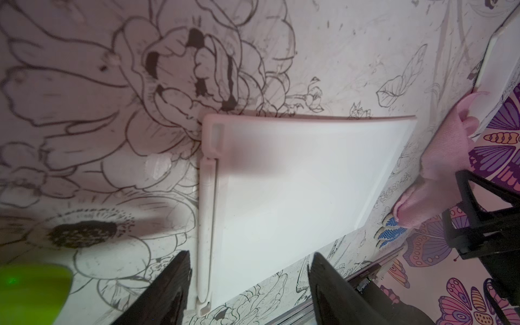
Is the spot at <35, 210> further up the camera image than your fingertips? Yes.
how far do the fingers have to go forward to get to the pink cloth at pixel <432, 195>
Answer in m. Around 0.182 m to go.
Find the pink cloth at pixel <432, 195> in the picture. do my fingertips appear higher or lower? The fingertips are lower in the picture.
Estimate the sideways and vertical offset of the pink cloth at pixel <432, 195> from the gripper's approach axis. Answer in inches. The gripper should go 11.9 in right and 3.9 in down.
